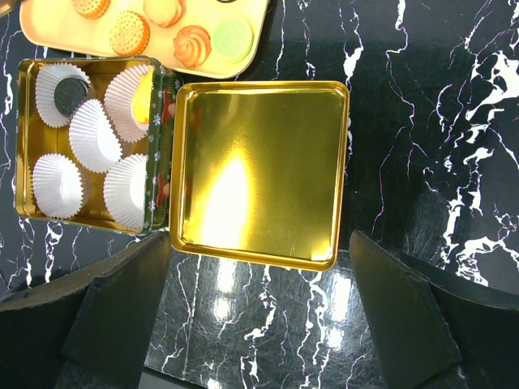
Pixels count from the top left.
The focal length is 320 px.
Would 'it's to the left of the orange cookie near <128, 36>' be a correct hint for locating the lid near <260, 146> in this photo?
no
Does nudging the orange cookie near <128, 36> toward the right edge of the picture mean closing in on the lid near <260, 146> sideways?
yes
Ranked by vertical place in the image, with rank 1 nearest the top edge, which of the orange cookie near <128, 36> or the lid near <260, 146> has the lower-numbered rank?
the orange cookie
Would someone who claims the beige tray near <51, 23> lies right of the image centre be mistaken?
yes
